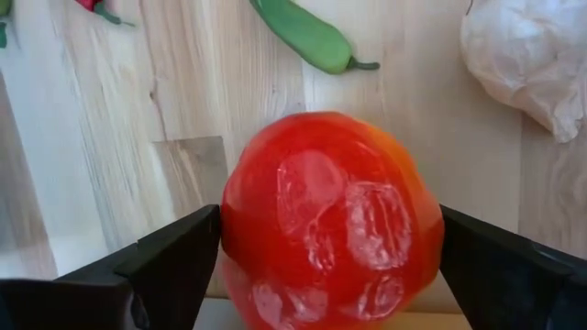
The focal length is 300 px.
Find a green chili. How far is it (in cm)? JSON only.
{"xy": [307, 34], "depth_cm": 11.9}
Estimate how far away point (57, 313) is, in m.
0.043
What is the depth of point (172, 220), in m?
0.166
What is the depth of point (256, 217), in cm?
9.0
